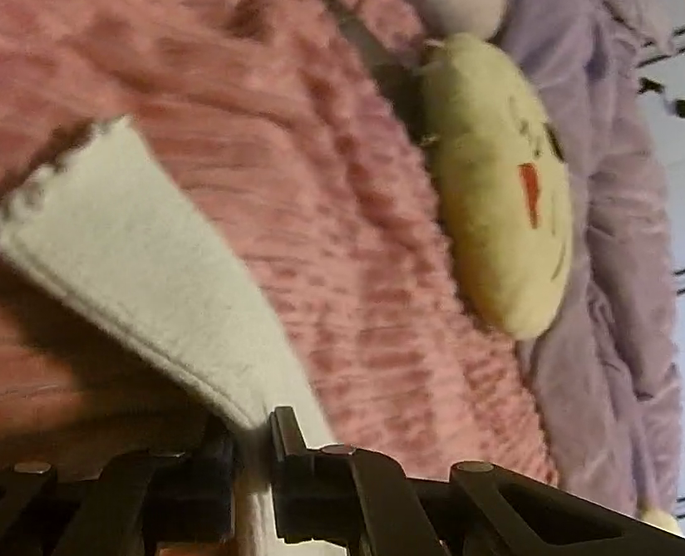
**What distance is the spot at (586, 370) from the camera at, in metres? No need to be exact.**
0.71 m

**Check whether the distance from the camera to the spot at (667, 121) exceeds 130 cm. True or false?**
True

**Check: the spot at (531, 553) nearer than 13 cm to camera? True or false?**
True

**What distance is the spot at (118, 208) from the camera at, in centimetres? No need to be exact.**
14 cm

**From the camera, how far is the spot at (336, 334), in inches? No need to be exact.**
11 in

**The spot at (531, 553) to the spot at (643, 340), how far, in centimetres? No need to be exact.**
95 cm

